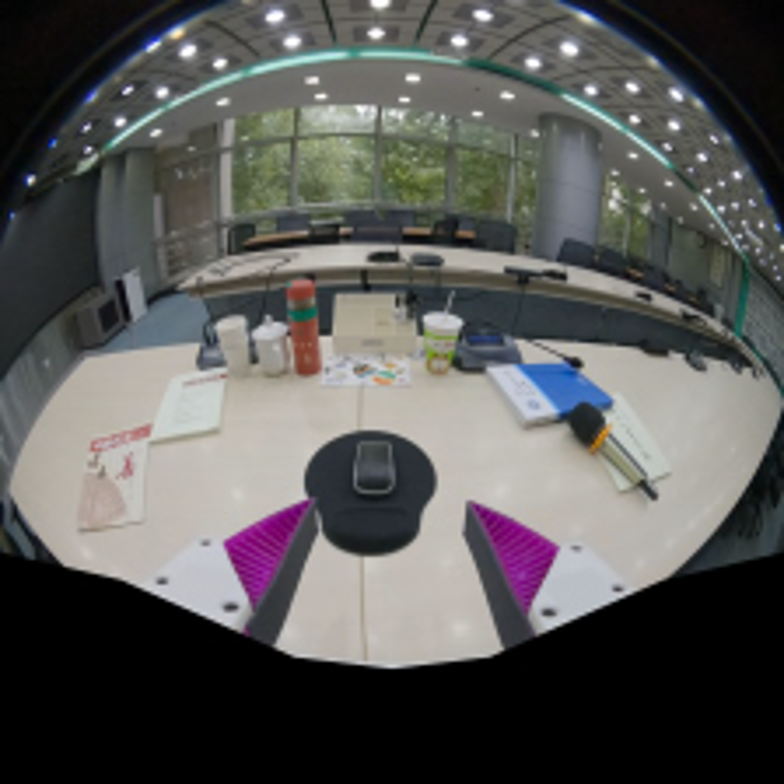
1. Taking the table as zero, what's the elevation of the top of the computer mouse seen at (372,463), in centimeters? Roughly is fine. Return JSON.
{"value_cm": 2}
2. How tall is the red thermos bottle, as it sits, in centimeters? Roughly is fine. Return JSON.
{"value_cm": 22}
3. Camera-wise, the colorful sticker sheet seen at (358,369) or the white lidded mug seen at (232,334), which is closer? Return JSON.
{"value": "white lidded mug"}
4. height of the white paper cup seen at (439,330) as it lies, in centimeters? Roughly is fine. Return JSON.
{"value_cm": 13}
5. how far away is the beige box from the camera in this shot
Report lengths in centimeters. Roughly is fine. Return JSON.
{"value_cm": 81}
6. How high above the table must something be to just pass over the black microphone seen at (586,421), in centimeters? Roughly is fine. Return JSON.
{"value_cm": 7}
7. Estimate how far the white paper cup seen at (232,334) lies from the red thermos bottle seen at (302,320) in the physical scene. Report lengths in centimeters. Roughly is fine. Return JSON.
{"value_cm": 18}
